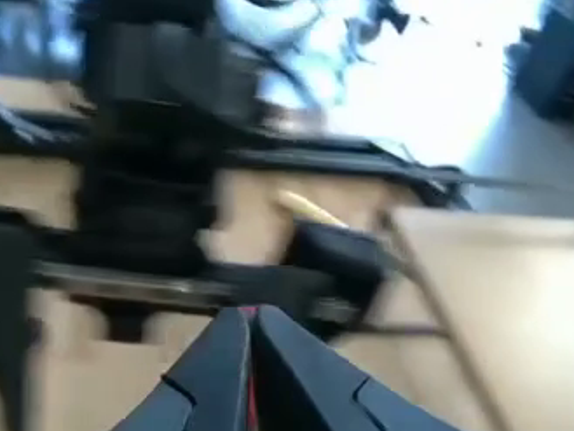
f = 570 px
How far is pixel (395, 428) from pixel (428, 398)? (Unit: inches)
18.8 in
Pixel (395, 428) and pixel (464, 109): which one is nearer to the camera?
pixel (395, 428)
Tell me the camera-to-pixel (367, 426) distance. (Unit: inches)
2.6 in
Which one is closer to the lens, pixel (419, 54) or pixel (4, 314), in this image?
pixel (4, 314)
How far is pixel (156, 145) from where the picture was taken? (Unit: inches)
7.5 in
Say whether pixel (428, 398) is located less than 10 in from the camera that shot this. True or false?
false
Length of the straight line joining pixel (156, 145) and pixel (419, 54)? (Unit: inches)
142.4 in
